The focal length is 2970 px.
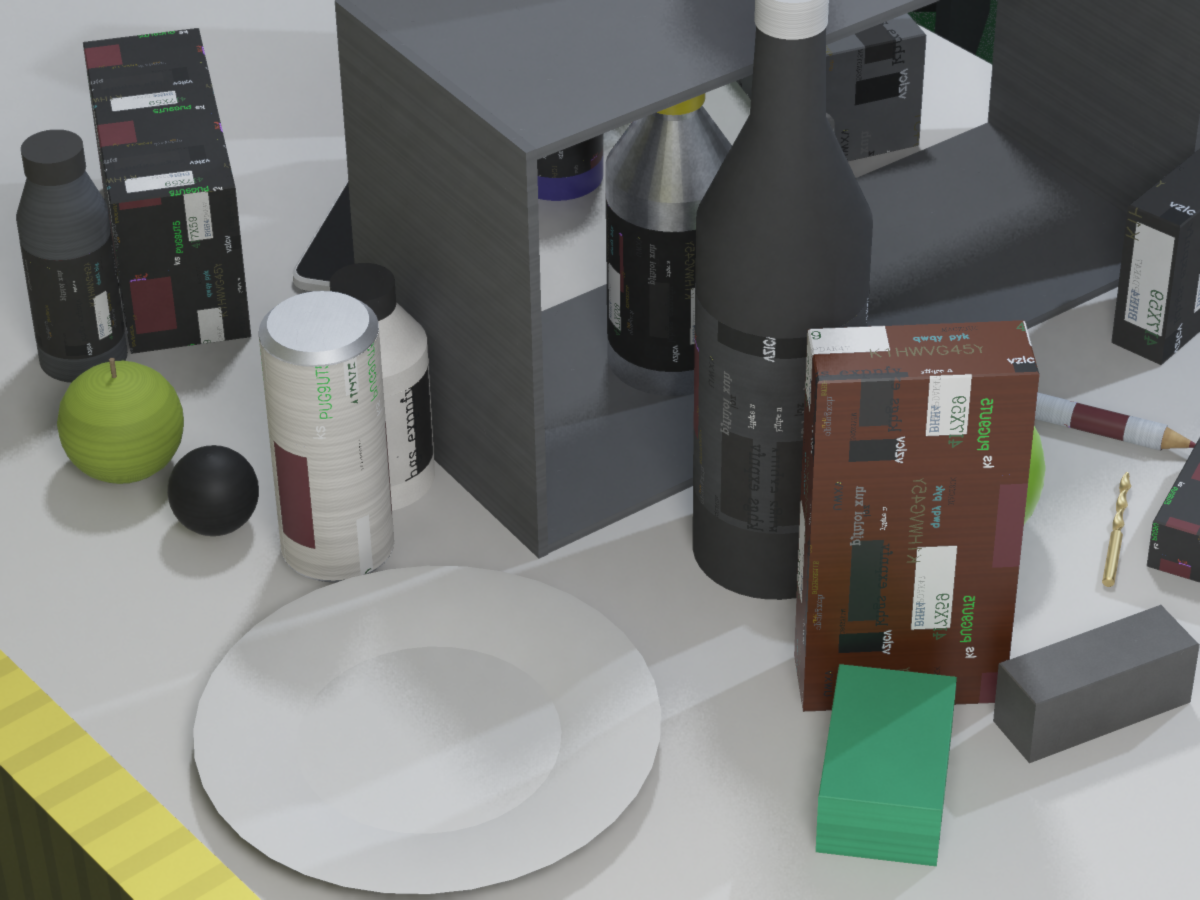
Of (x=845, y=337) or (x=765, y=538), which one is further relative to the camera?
(x=765, y=538)

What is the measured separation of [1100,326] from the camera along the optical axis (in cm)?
152.3

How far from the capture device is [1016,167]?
1.627 metres

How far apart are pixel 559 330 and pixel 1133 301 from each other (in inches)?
11.40

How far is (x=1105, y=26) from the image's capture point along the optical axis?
5.076 ft

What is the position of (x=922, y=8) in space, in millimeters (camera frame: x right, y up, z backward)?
(349, 478, -3214)

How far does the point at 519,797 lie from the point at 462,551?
0.167 meters

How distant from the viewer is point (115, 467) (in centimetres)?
140.5

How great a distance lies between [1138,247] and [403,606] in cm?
41.2

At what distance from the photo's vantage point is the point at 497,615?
52.79 inches

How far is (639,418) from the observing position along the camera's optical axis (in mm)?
1459

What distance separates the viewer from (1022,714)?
4.170ft

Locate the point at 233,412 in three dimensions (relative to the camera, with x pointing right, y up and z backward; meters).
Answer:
(-0.182, 0.019, -1.475)

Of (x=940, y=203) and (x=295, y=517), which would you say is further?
(x=940, y=203)

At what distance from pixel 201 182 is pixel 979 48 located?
1.817 meters

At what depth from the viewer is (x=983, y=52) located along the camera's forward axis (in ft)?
10.334

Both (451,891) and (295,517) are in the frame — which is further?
(295,517)
